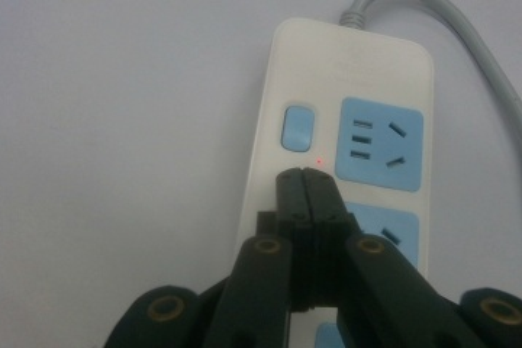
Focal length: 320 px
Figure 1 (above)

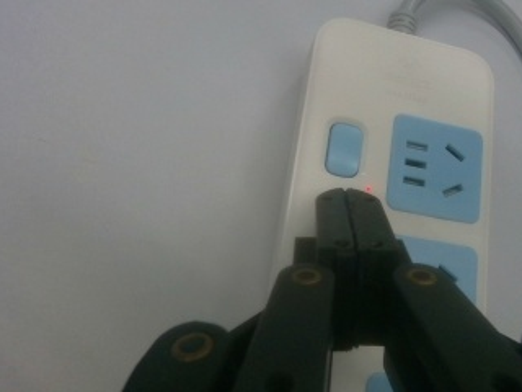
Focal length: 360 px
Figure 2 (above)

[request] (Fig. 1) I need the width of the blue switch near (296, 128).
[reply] 11 millimetres.
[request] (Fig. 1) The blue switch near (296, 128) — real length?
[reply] 18 millimetres.
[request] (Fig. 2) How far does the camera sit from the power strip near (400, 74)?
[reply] 129 millimetres.
